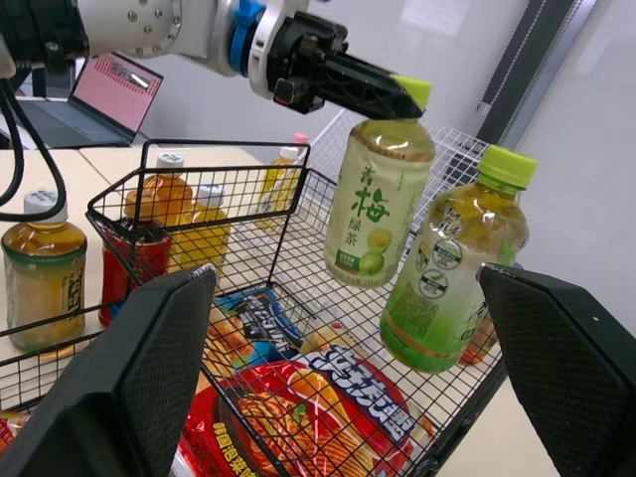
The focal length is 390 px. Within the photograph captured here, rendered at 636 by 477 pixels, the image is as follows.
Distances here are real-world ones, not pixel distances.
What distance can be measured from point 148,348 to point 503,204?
0.214 metres

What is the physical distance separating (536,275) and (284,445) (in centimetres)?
23.1

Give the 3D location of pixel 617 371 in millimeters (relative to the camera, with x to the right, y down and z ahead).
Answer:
(46, 20, 59)

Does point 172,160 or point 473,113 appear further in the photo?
point 473,113

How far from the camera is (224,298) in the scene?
37.1cm

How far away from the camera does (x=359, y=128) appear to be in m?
0.258

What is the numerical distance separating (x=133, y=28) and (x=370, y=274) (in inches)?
9.05

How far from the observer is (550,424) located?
74 mm

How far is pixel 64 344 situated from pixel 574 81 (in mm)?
814

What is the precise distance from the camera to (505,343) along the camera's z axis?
3.62 inches

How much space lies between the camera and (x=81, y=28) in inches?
9.09

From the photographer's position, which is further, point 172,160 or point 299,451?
point 172,160

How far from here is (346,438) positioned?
27.4cm

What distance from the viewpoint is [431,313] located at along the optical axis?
246 millimetres

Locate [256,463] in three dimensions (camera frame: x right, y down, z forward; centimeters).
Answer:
(-4.2, 14.3, 24.7)

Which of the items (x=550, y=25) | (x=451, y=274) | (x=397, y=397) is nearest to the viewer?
(x=451, y=274)

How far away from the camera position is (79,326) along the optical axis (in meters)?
0.365
